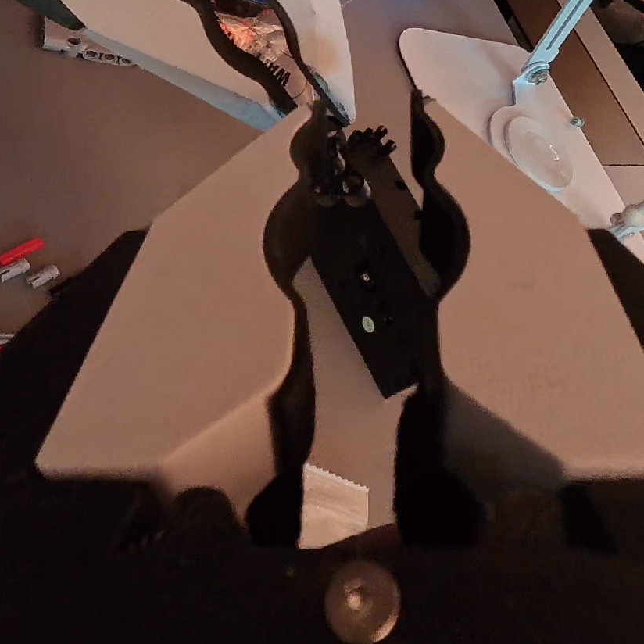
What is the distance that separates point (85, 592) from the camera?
0.191 feet

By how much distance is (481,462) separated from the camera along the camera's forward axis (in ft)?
0.250

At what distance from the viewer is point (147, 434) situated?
7.2 centimetres

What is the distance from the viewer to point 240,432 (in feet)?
0.238

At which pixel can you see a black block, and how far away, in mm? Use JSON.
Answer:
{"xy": [374, 277], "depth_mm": 275}

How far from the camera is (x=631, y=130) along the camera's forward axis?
0.529 metres

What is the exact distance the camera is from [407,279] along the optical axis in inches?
10.24

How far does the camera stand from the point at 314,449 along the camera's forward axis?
27.3 centimetres
